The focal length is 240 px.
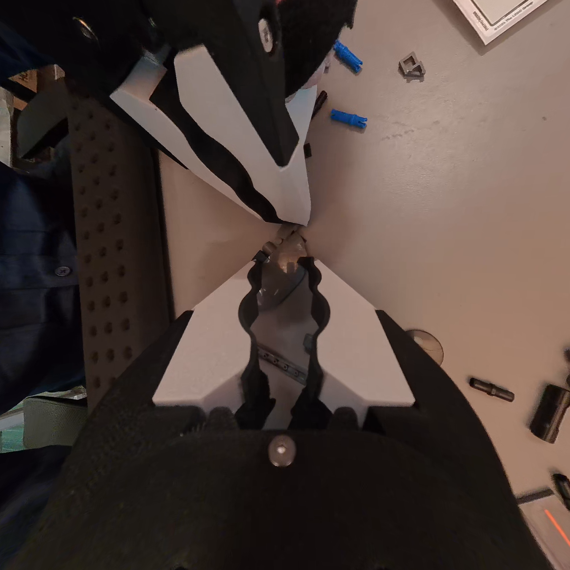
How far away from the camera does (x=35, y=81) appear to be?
1235 mm

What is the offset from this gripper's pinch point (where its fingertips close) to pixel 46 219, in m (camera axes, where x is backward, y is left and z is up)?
(-0.131, 0.283, 0.063)

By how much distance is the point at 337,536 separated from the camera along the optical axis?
0.039m

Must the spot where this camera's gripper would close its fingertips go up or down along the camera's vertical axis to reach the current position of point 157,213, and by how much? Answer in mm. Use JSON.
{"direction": "up", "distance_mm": 46}

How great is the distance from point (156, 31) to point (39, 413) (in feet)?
1.971

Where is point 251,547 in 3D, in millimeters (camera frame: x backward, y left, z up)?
(-38, 5, -42)

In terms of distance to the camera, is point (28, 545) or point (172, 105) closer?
point (28, 545)

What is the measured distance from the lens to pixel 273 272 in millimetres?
156

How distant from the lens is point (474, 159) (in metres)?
0.125

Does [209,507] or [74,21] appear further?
[74,21]

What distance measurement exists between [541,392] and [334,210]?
5.40 inches

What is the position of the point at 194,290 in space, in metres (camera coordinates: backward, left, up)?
(-0.192, 0.073, -0.004)

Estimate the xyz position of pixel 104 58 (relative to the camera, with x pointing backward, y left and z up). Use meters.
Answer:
(-0.078, 0.059, 0.074)

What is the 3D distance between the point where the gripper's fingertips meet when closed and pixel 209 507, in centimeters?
12.4

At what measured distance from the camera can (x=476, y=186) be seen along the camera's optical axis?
0.407 ft

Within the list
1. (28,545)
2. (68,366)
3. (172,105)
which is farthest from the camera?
(68,366)

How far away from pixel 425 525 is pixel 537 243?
0.136m

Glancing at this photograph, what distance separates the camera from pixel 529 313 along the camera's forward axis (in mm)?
114

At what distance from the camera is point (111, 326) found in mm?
199

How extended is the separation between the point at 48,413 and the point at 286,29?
0.594 meters

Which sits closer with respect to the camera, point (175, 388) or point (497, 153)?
point (175, 388)

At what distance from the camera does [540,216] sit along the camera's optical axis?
0.114 m

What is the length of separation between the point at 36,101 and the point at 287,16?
718 mm

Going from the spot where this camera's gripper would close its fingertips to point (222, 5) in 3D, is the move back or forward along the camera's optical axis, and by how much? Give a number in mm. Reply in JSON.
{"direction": "back", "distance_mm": 103}

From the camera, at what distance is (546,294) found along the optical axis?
112 mm

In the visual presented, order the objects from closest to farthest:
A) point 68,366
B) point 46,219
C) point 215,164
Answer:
1. point 215,164
2. point 46,219
3. point 68,366

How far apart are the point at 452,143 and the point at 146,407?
0.179 m
